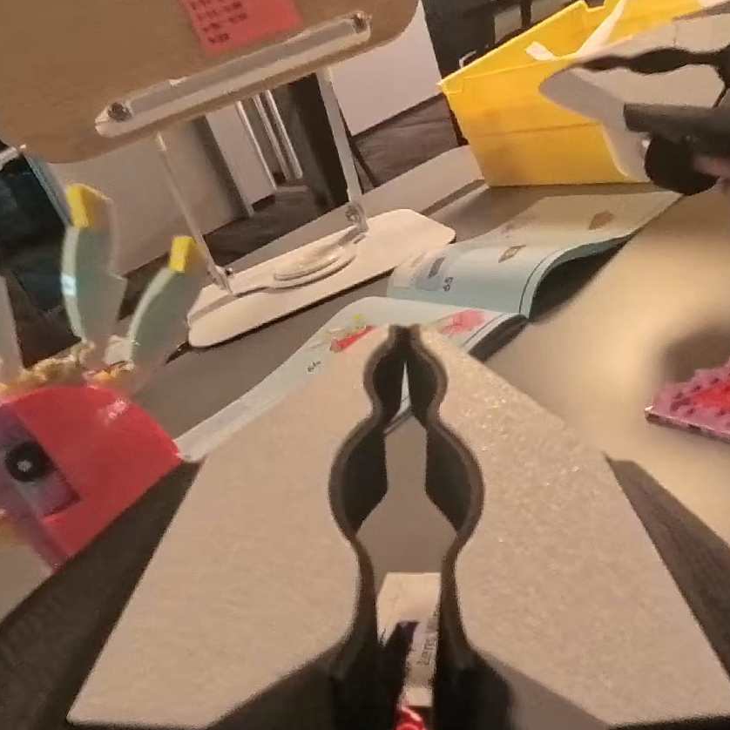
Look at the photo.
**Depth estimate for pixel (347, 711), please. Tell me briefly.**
Maybe 70 millimetres.

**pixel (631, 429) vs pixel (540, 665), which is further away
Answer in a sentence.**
Pixel (631, 429) lies farther out.

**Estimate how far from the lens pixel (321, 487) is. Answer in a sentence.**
That's 91 millimetres.

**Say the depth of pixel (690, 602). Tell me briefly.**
Roughly 73 millimetres.

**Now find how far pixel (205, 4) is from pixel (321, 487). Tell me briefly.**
Straight line: 524 millimetres.

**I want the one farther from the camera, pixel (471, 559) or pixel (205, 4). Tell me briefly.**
pixel (205, 4)

